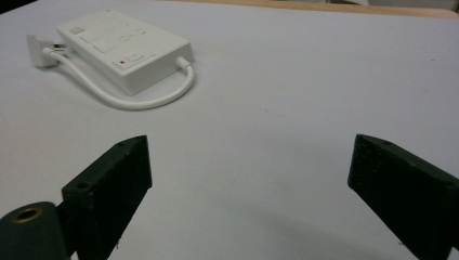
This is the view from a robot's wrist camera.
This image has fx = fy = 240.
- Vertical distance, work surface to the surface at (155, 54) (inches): 1.0
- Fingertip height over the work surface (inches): 2.0
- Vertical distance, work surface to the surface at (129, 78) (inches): 0.7
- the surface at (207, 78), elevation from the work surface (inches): 0.0
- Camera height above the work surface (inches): 5.4
